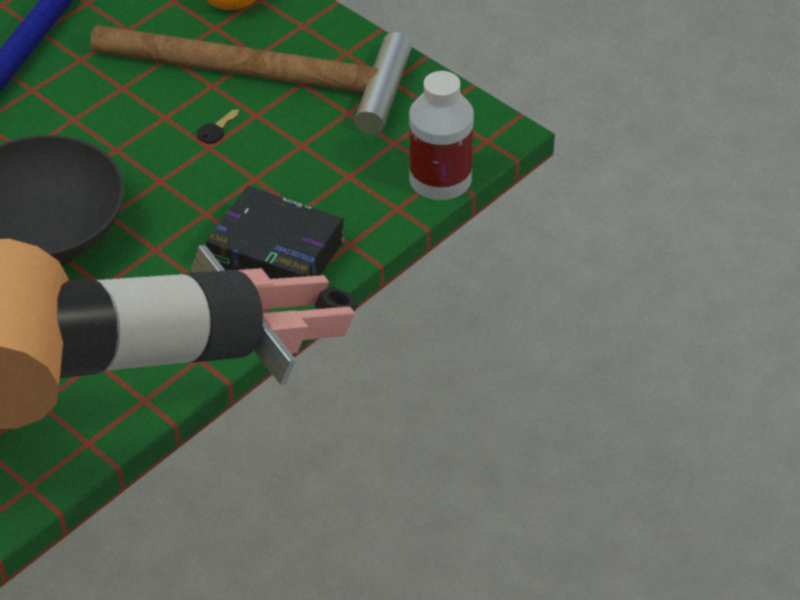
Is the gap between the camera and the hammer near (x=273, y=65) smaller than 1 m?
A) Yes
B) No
B
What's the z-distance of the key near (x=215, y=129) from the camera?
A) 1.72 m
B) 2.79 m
A
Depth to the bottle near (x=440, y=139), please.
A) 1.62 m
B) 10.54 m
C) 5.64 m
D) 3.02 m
A
